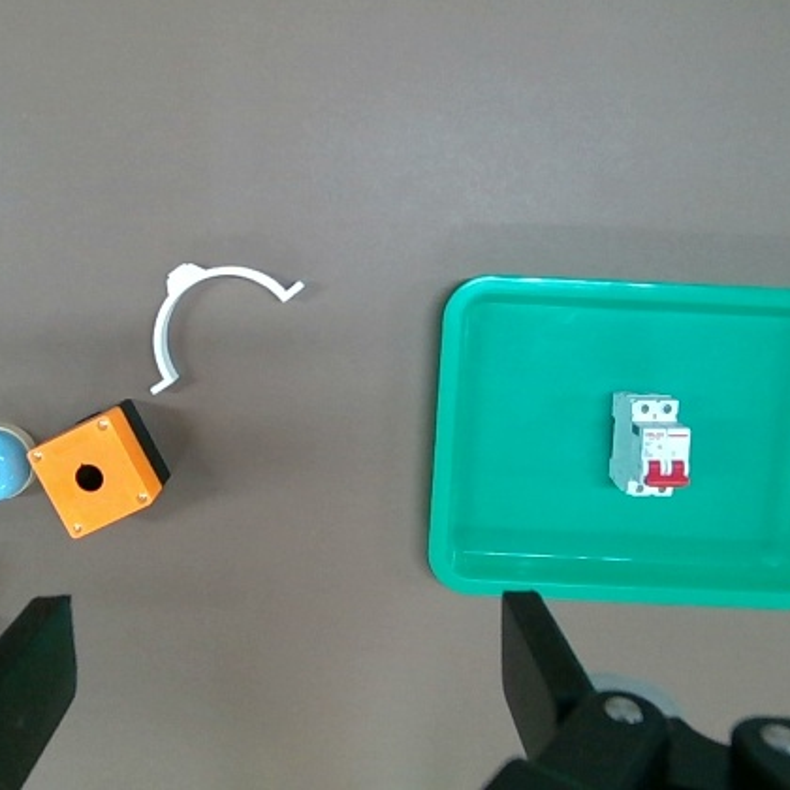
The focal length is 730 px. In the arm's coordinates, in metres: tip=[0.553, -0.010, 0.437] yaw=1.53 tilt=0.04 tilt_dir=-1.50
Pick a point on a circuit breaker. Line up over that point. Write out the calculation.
Circuit breaker: pixel (649, 442)
Spot straight below the gripper: (339, 349)
Error right in the image ≈ 0.232 m
Error up in the image ≈ -0.065 m
Image right, in the arm's axes = (cos(yaw), sin(yaw)) = (cos(1.53), sin(1.53)) = (0.041, 0.999)
Image up, in the arm's axes = (-sin(yaw), cos(yaw)) = (-0.999, 0.041)
Move = error right · image right + error up · image up = 0.232 · (0.041, 0.999) + (-0.065) · (-0.999, 0.041) = (0.074, 0.229) m
Goal = tip + move = (0.553, -0.010) + (0.074, 0.229) = (0.627, 0.219) m
Length of the move = √(0.074² + 0.229²) = 0.241 m
Already lined up (within 0.02 m)? 0.241 ≥ 0.02, so no
